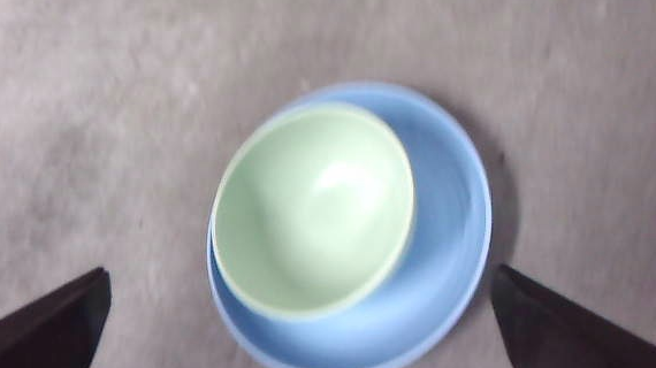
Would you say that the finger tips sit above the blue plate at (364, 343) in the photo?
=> yes
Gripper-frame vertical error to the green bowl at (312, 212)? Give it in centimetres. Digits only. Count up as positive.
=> -9.9
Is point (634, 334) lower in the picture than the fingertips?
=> yes
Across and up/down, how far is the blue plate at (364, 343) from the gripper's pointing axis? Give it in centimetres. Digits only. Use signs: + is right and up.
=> (+3.8, -14.9)
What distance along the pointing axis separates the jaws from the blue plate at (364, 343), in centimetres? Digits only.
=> 15.1
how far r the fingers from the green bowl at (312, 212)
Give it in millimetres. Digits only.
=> 250
